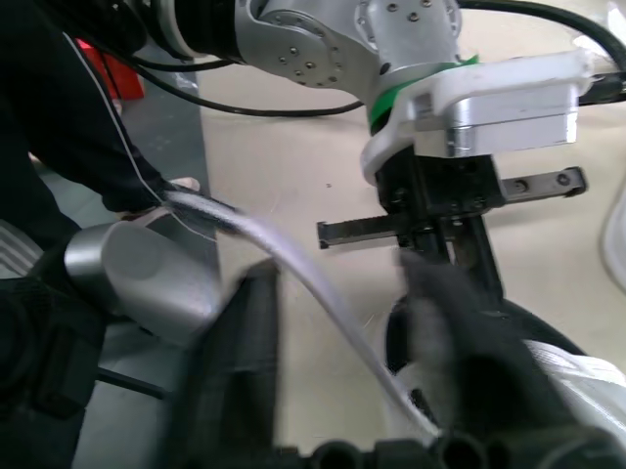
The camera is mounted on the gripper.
**Please estimate how far the spot at 201,451 lies from the spot at 31,320. I need it in centimetres.**
Measured point to point, the spot at 201,451 and the spot at 31,320 are 26.1 centimeters apart.

**How far back from the lens is the spot at 107,293? I need it in centimetres.**
The spot at 107,293 is at a depth of 33.0 centimeters.

**From where this photo was taken, how far away is the spot at 420,18? I need it in centimetres.**
From the look of it, the spot at 420,18 is 16.1 centimeters from the camera.

**In terms of distance from the camera, by what margin does the spot at 469,224 exceed the spot at 201,451? I need it in centimetres.**
Compared with the spot at 201,451, the spot at 469,224 is farther from the lens by 9.1 centimeters.

